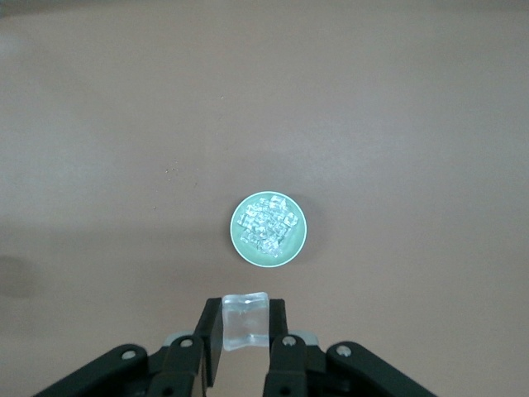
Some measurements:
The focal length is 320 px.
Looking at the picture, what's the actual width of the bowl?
Approximately 14 centimeters
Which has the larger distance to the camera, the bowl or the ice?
The bowl
